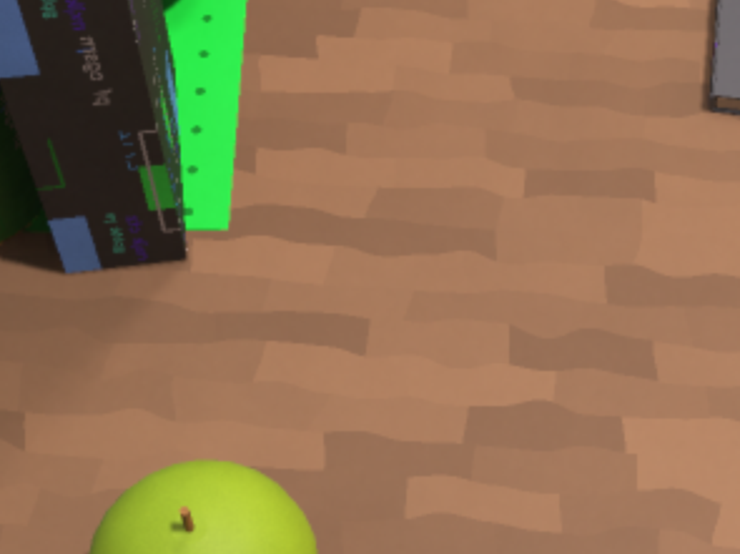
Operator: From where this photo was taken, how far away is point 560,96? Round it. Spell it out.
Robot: fifty-six centimetres
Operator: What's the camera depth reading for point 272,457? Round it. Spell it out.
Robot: forty-seven centimetres
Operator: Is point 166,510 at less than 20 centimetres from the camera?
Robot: no
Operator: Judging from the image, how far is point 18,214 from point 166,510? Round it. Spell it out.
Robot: sixteen centimetres
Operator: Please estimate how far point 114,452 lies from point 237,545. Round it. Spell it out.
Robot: ten centimetres
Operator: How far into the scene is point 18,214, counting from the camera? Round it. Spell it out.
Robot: fifty-one centimetres
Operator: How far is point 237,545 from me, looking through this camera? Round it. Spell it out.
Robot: thirty-nine centimetres
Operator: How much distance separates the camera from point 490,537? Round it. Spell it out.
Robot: forty-five centimetres
